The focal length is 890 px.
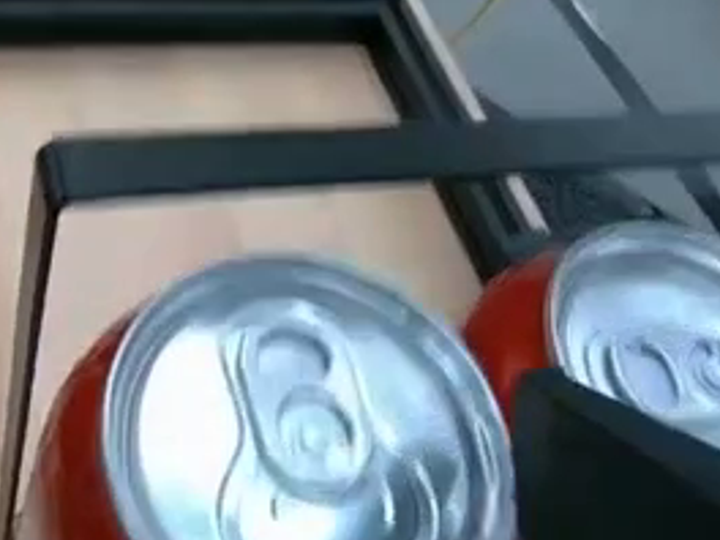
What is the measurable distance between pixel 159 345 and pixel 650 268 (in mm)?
81

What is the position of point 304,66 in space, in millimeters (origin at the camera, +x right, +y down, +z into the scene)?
(-27, -92, 401)

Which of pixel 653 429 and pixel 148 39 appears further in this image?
pixel 148 39

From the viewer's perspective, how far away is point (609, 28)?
6.994 ft

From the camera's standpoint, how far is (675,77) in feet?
6.90

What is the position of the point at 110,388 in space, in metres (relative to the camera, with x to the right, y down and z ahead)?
(-0.030, 0.014, 0.103)

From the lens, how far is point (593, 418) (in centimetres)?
9.5

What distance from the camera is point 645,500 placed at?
86 millimetres

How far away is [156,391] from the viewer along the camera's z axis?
10.6 cm

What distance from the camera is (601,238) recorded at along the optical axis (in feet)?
0.50

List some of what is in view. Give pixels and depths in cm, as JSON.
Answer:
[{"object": "orange Fanta can", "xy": [276, 473], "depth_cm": 10.6}]

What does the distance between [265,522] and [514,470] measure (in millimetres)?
30

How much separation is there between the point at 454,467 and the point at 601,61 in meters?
2.05

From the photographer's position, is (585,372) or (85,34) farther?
(85,34)

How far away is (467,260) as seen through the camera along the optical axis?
371 mm

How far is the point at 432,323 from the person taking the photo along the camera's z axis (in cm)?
12.5

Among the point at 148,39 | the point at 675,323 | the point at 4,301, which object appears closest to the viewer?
the point at 675,323

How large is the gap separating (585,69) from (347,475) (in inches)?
79.02
